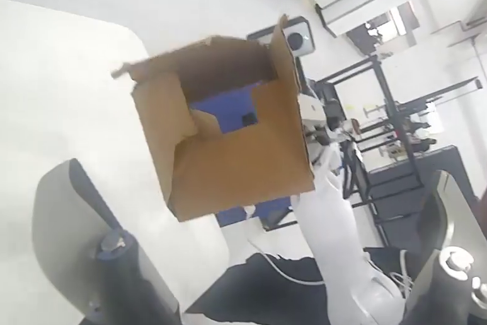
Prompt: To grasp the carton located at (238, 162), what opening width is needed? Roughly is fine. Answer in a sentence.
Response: The breadth of the carton located at (238, 162) is about 9 cm.

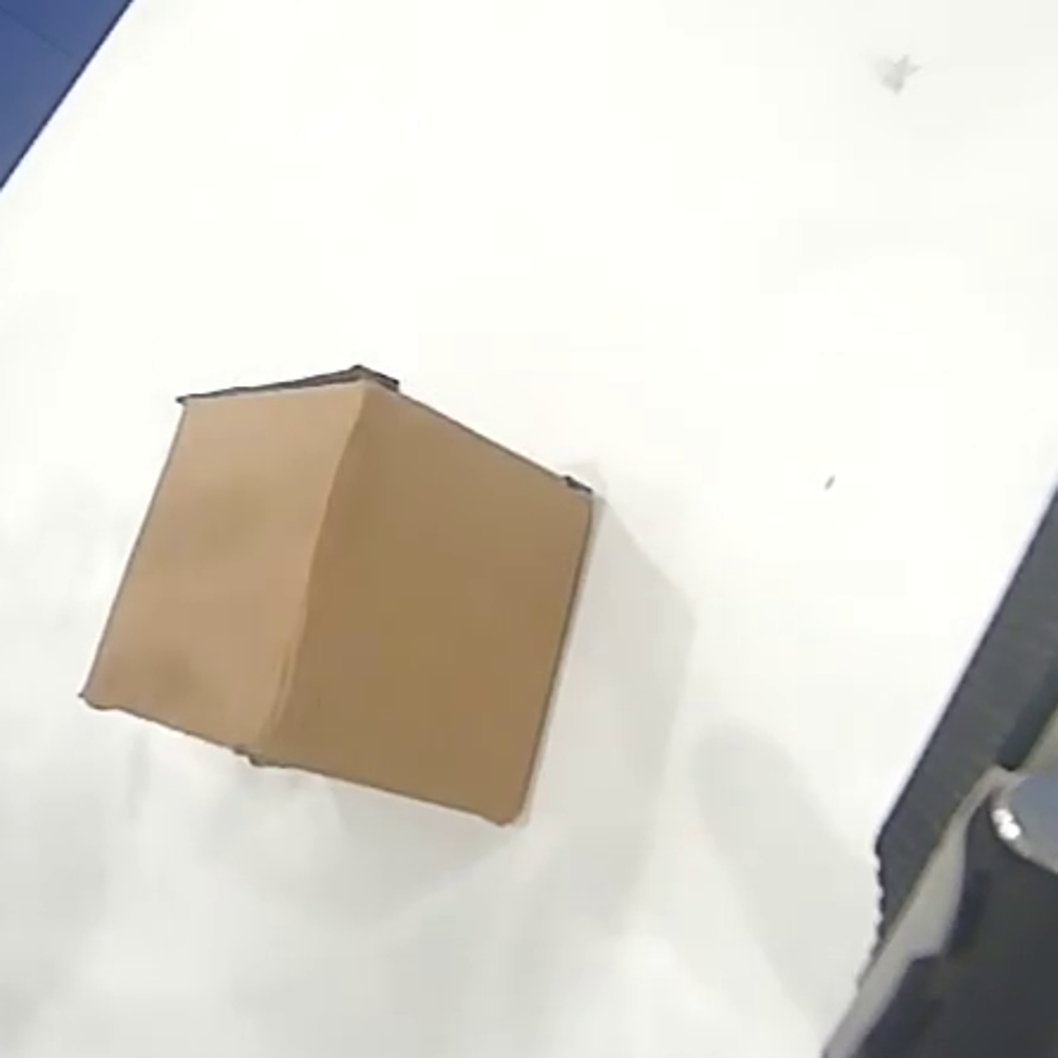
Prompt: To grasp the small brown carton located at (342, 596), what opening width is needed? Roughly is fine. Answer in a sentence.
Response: The breadth of the small brown carton located at (342, 596) is about 11 cm.

